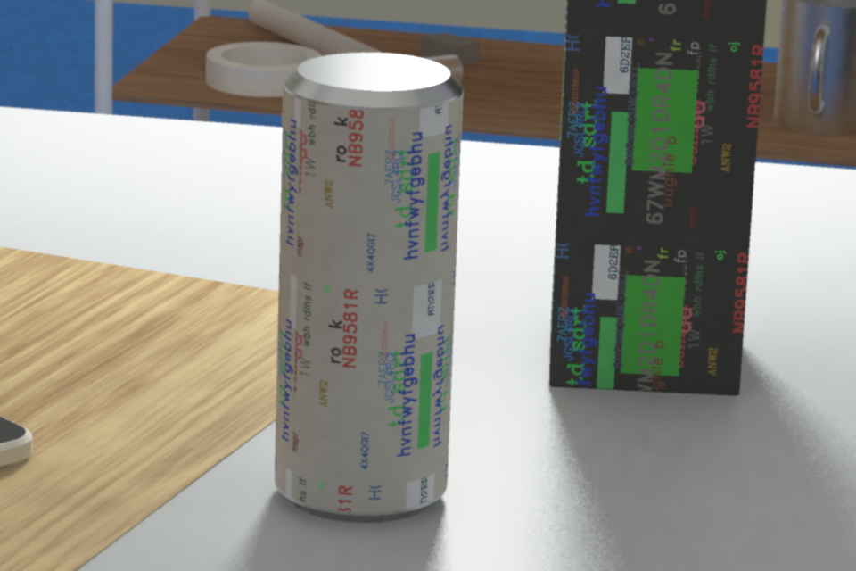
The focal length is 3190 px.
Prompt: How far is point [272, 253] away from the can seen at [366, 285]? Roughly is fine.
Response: 28 centimeters

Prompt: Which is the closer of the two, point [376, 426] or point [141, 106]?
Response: Point [376, 426]

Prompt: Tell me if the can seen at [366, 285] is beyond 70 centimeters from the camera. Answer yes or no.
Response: Yes

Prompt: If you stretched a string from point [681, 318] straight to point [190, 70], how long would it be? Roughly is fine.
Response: 180 centimeters

